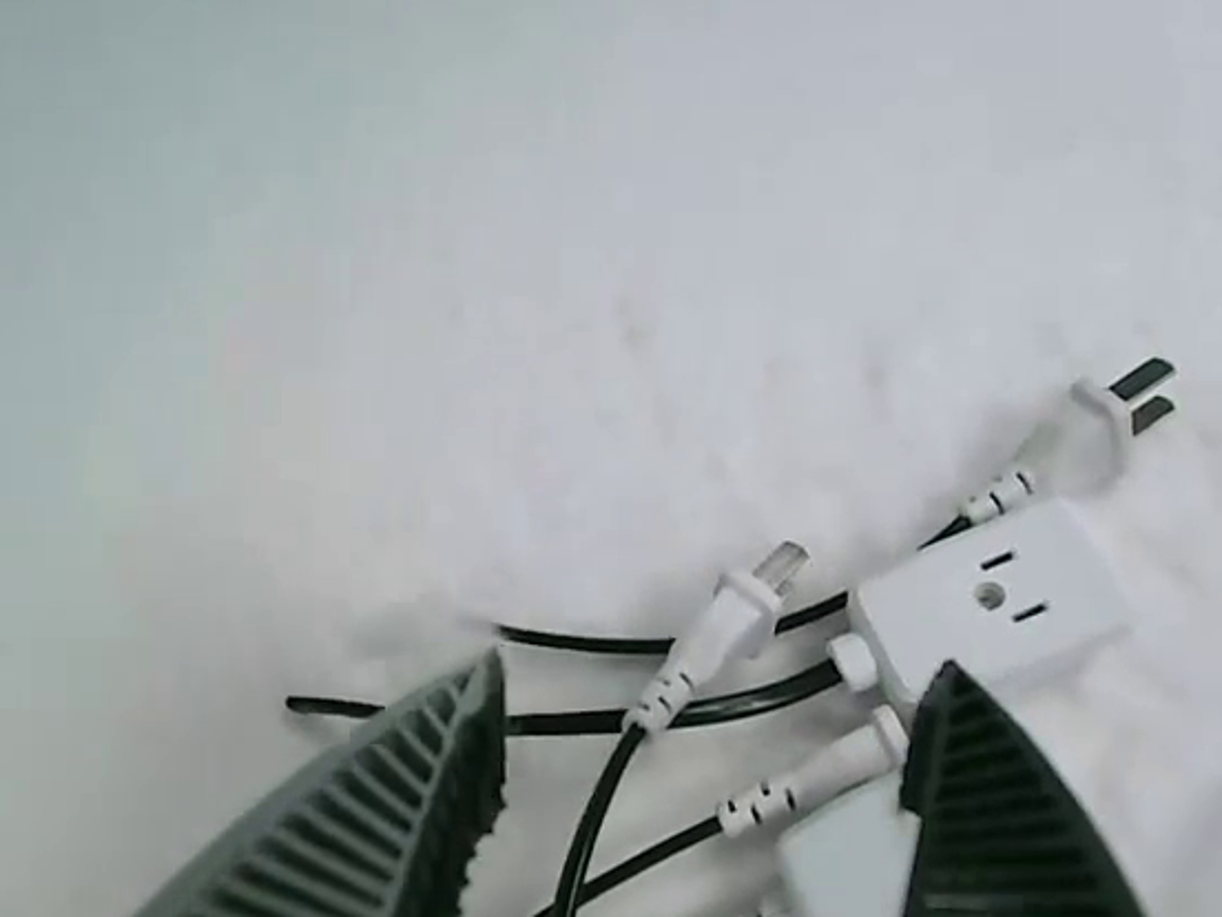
**Question:** 1 centimetre of clearance, enough for the white plug at <1017, 594>?
**Answer:** No.

**Question:** How far does the white plug at <1017, 594> lie from the point of view of this shot? No need to be exact. Write numbers in words.
**Answer:** Twenty centimetres.

**Question:** What's the overall length of the white plug at <1017, 594>? No need to be exact. Write numbers in words.
**Answer:** Five centimetres.

